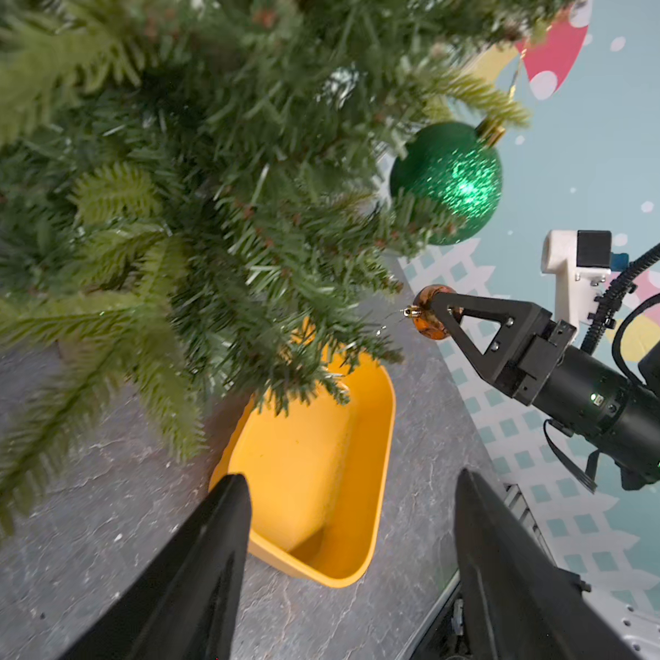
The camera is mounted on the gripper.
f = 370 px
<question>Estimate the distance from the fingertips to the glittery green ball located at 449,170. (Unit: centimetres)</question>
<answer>about 14.5 centimetres</answer>
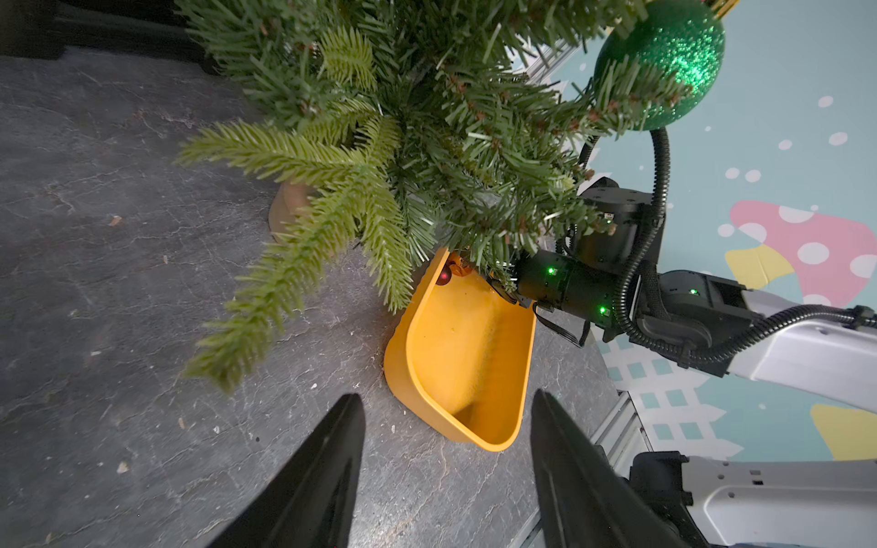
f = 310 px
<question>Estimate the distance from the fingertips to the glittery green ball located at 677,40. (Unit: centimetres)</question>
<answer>about 18.8 centimetres</answer>
